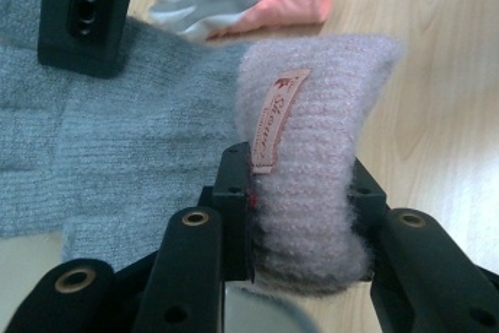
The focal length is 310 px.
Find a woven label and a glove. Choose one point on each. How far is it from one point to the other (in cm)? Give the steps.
Woven label: at (284, 89), depth ≈ 9.9 cm
Glove: at (233, 9), depth ≈ 31.5 cm
Gap in the image plane ≈ 13.2 cm
Depth gap = 31.5 − 9.9 = 21.6 cm
Total distance = √(gap in the image plane² + depth gap²) = √(13.2² + 21.6²) = 25.3 cm
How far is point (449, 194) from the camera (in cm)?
22.5
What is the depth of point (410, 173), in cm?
23.9
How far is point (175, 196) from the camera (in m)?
0.112
